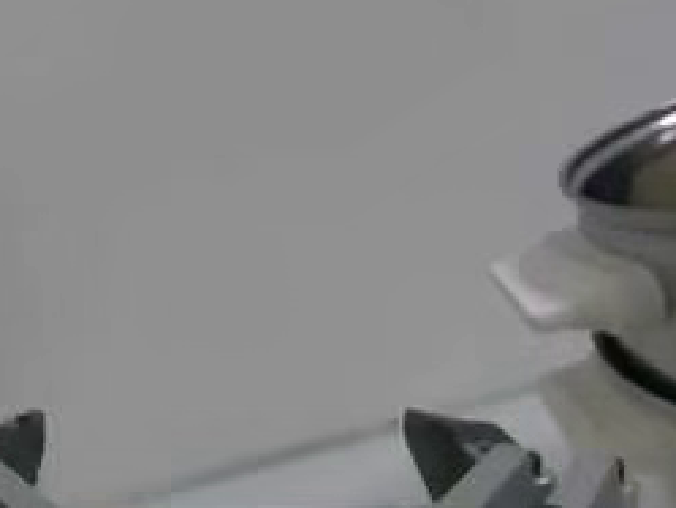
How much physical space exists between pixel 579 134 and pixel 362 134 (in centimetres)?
16.1

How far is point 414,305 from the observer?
71.9 centimetres

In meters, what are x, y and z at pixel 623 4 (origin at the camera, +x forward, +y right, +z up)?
(0.684, 0.203, 0.182)

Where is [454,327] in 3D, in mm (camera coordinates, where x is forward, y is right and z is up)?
(727, 87, -56)

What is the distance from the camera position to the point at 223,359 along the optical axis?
71.2cm

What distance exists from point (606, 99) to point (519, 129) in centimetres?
6.6

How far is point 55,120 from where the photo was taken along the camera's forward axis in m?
0.655

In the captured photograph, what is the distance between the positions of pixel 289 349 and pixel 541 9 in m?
0.317

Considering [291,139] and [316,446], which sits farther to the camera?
[316,446]

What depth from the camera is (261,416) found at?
0.726m

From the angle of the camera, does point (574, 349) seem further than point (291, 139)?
Yes

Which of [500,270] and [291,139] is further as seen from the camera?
[291,139]

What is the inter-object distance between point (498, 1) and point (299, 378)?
1.060 ft

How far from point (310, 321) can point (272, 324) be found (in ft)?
0.098

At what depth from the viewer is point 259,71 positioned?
665 millimetres

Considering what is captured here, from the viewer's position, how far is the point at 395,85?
2.228 ft

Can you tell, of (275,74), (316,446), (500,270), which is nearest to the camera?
(500,270)

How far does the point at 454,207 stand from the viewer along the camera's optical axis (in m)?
0.705

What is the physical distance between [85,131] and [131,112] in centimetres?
3.9

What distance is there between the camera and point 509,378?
2.429ft

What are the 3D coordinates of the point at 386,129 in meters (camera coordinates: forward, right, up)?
(0.686, 0.034, 0.094)

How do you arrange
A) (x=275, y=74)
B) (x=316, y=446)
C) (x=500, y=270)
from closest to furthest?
(x=500, y=270), (x=275, y=74), (x=316, y=446)

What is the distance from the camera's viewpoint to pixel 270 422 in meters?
0.728
